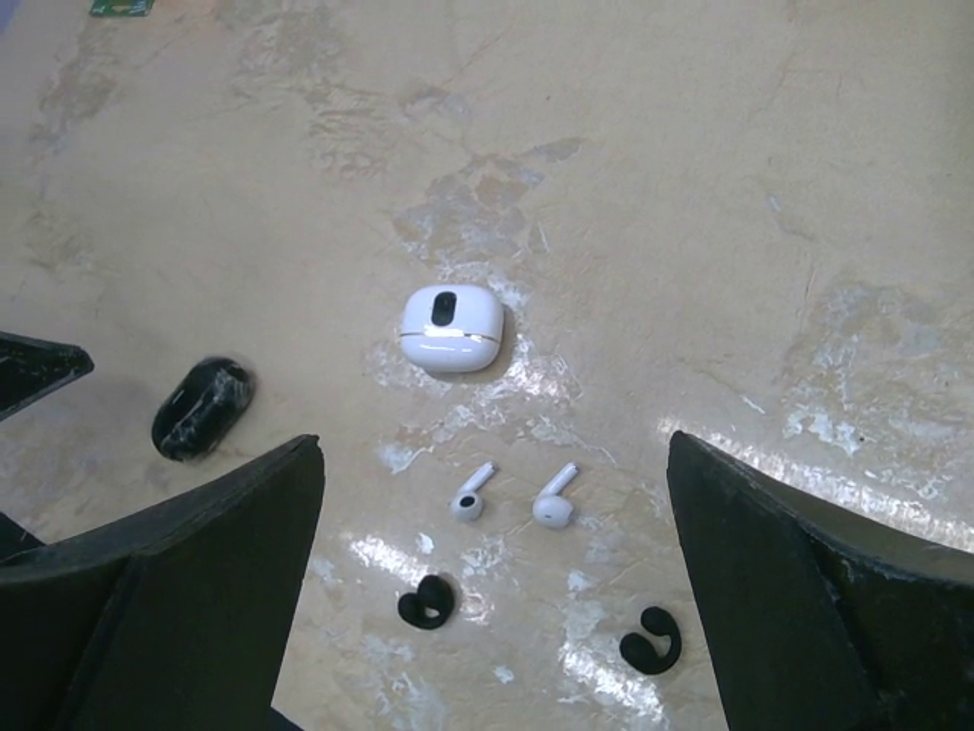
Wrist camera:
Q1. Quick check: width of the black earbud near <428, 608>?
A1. 2.6 centimetres.

